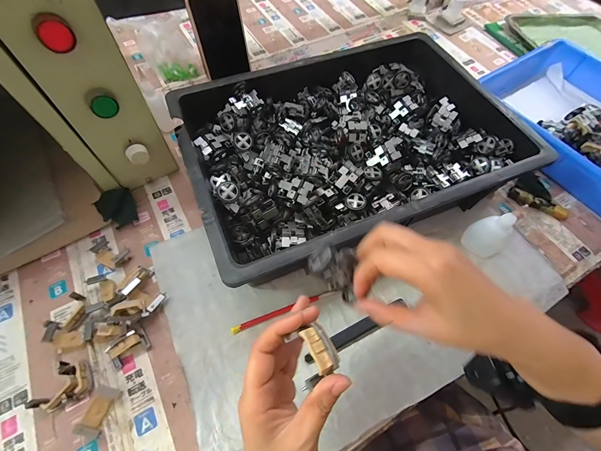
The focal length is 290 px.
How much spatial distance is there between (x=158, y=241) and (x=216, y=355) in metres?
0.175

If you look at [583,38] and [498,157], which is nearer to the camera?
[498,157]

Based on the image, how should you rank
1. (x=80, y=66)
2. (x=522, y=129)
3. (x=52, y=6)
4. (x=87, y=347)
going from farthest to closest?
(x=522, y=129) > (x=87, y=347) > (x=80, y=66) > (x=52, y=6)

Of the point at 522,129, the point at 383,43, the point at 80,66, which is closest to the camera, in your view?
the point at 80,66

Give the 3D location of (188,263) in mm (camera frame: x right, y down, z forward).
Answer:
(-149, 50, 383)

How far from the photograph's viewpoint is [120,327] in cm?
31.2

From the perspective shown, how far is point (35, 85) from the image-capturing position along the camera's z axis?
0.282 m

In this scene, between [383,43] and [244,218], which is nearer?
[244,218]

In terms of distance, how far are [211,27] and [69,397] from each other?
0.515 m

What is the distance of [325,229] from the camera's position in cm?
38.2

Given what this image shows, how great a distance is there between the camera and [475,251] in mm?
402

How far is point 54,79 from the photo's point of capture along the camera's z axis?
0.285m

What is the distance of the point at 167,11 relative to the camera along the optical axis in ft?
2.190

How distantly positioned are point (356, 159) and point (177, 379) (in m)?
0.352

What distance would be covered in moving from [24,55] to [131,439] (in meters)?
0.379

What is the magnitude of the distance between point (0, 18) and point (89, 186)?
0.684ft

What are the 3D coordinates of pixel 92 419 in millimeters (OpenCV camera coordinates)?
(-210, 196, 290)

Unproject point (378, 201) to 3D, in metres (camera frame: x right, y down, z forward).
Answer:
(0.109, -0.033, 0.401)

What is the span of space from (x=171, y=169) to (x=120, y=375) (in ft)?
0.933

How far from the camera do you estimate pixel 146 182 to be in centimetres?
44.1

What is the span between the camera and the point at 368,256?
20.8cm

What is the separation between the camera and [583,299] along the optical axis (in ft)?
3.290

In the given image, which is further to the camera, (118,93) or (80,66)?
(118,93)
